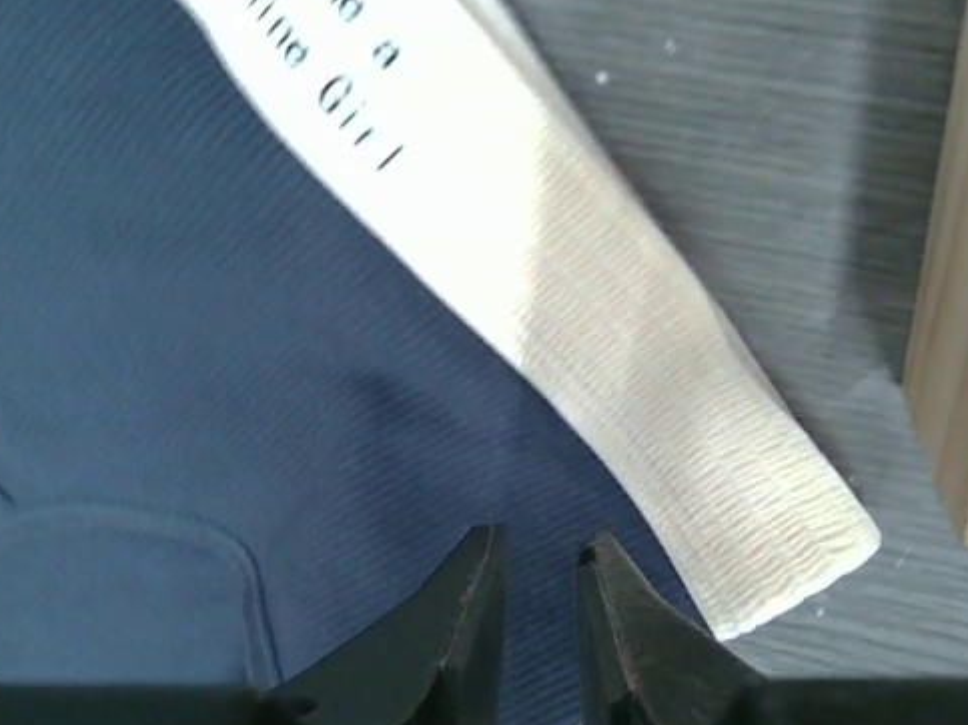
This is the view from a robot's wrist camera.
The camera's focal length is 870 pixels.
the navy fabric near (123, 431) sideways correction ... 9 cm to the left
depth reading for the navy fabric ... 18 cm
